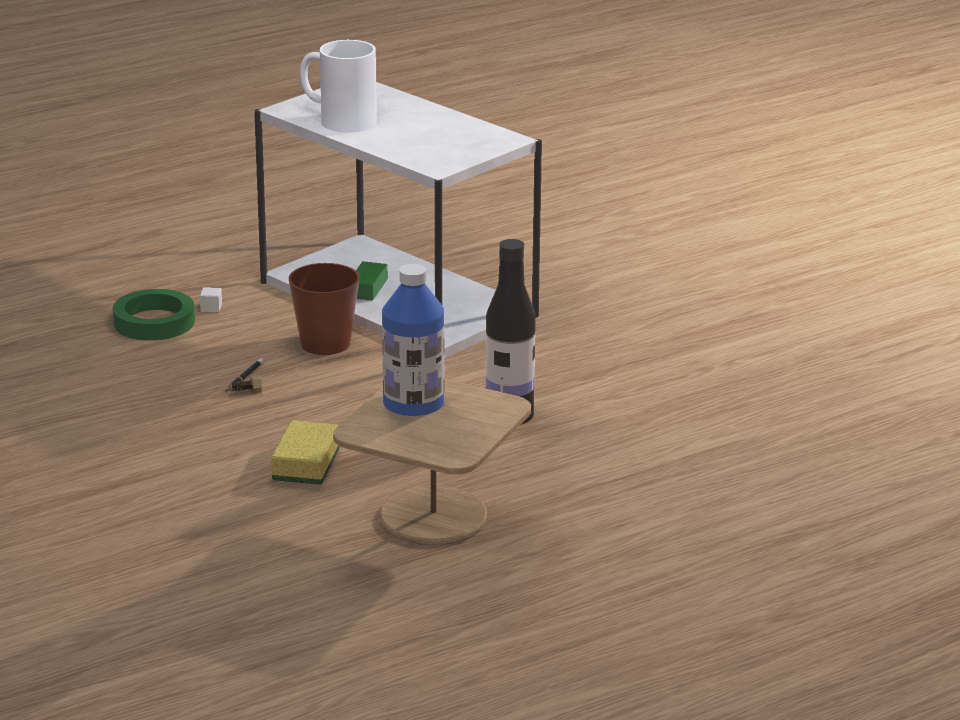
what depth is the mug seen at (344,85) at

3.24 metres

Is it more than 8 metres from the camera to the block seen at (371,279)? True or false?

False

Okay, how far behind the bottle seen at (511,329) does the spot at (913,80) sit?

1.13 metres

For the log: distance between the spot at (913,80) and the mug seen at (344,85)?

1.28 metres

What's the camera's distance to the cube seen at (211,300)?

3.36 metres

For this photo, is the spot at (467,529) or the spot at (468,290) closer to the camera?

The spot at (467,529)

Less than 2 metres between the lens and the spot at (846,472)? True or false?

False

